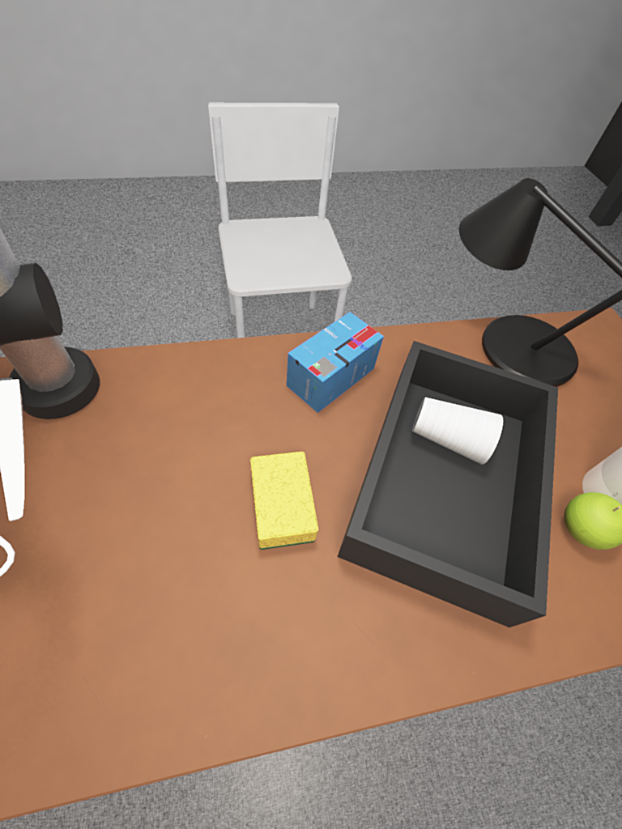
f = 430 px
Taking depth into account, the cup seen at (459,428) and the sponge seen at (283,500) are 23.8 cm apart.
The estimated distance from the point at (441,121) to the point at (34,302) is 309.4 cm.
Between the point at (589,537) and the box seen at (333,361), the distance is 36.8 cm.
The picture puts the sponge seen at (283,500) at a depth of 48.3 cm.
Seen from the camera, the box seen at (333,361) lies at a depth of 56.5 cm.
